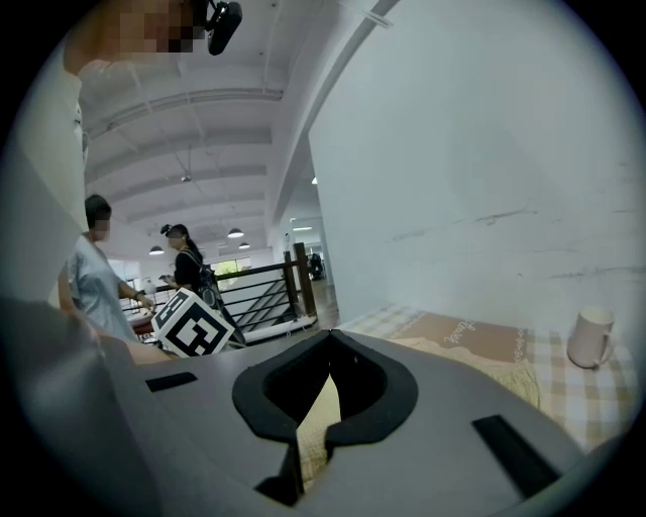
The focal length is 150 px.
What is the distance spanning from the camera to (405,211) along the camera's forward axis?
513 millimetres

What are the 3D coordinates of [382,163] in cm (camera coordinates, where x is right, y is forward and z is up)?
(21.6, 55.5, 38.6)

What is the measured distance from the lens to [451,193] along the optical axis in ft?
1.147

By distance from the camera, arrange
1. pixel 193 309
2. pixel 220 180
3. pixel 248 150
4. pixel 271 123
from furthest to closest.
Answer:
pixel 220 180 → pixel 248 150 → pixel 271 123 → pixel 193 309

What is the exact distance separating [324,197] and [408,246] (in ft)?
2.473

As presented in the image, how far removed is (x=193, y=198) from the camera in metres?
3.463

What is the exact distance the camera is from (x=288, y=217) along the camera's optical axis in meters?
4.275

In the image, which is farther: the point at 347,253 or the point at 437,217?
the point at 347,253

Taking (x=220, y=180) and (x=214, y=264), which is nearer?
(x=220, y=180)

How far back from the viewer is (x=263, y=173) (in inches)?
140.94

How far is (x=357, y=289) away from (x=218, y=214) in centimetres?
573.4

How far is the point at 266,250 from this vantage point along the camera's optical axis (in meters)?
4.830

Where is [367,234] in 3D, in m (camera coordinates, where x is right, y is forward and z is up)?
(0.186, 0.724, 0.105)

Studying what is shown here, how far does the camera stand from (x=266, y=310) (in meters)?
2.864

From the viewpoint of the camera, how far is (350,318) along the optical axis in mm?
1001

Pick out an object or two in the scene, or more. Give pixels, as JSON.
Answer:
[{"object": "cup", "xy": [590, 336]}]

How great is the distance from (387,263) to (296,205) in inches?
165.62

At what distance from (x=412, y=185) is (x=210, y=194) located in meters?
5.232
